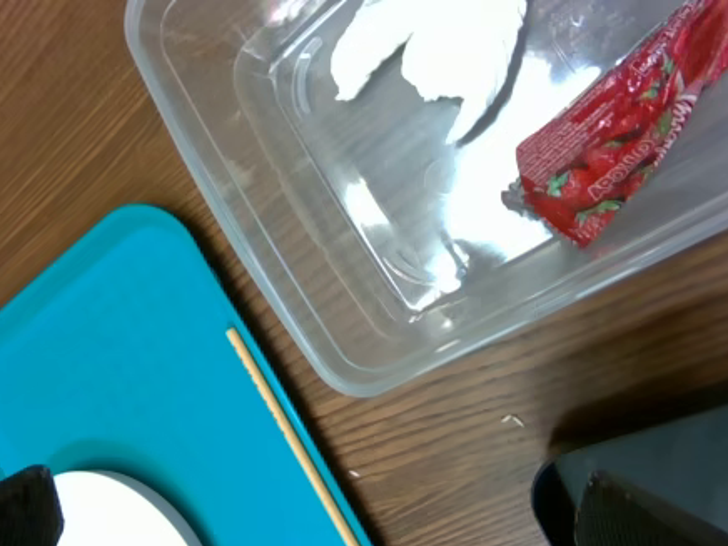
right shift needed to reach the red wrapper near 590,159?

Yep.

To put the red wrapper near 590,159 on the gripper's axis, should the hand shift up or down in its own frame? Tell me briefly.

It's up.

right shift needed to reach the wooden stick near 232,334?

Nope.

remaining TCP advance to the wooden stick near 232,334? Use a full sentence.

Measured along the approach axis, the fingertips are short of the wooden stick near 232,334 by 22.1 cm.

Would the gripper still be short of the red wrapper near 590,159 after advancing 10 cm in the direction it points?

Yep.

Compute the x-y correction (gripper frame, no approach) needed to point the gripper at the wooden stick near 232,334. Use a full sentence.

It's 5.2 cm left and 8.7 cm down in the gripper's frame.

